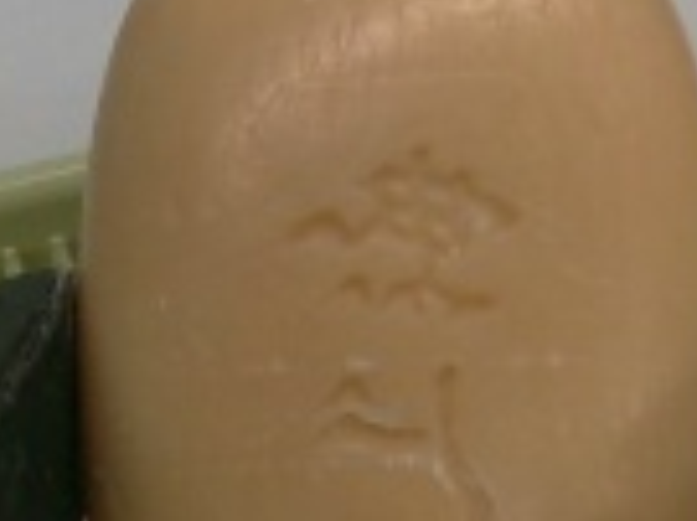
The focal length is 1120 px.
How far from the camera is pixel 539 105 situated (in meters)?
0.085

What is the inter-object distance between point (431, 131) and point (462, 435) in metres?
0.023

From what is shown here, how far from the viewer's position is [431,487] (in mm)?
80

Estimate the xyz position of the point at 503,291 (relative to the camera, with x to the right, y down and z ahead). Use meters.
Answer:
(0.011, 0.002, 0.083)

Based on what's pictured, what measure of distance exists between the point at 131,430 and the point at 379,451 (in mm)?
19

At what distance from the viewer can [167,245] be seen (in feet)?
0.279

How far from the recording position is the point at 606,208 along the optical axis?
3.35 inches

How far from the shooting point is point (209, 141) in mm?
85

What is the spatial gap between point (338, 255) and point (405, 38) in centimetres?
1.7

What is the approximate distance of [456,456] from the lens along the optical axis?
0.265 ft

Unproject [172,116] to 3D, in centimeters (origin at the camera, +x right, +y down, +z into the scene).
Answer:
(-1.4, -1.1, 8.7)

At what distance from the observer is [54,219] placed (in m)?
0.199

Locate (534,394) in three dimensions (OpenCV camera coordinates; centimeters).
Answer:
(1.3, 1.0, 8.2)

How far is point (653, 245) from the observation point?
86 mm

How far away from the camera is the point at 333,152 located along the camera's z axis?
3.31 inches

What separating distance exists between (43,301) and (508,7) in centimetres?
4.3

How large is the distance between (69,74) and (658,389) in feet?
0.638
